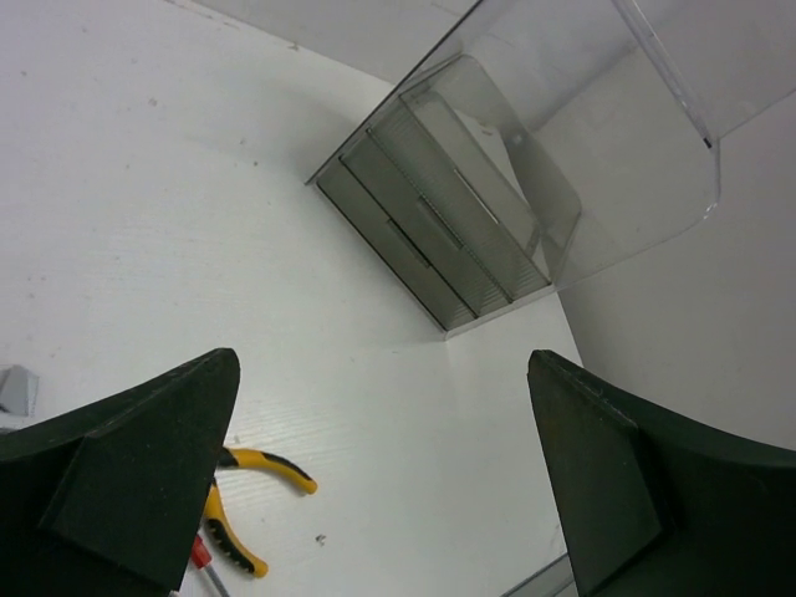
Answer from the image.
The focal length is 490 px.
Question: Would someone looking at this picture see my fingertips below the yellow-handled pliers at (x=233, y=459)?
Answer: no

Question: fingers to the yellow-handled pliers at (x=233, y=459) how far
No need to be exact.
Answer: 27 cm

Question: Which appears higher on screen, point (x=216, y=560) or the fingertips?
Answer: the fingertips

